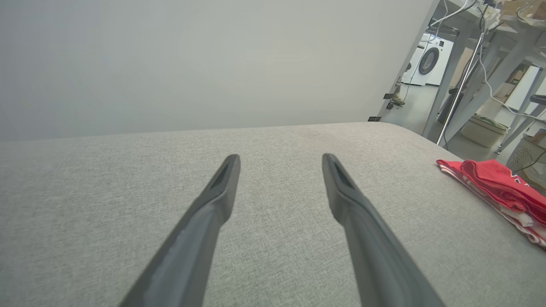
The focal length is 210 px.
Please determine how far apart the basket at pixel (x=484, y=127) and the spot at (x=309, y=13) are.
(1) 0.604 m
(2) 1.146 m
(3) 2.173 m
(3) 2.173 m

The basket at pixel (x=484, y=127) is how far from the camera?
(1) 1.760 m
(2) 15.006 m
(3) 3.595 m
(4) 7.345 m
(1) 1.760 m

What's the distance to the spot at (x=387, y=82) from the camera position?
(1) 0.717 m
(2) 1.039 m
(1) 0.717 m

The spot at (x=40, y=183) is how far from the camera?
(1) 0.518 m
(2) 0.309 m
(3) 0.868 m
(4) 0.184 m
(4) 0.184 m

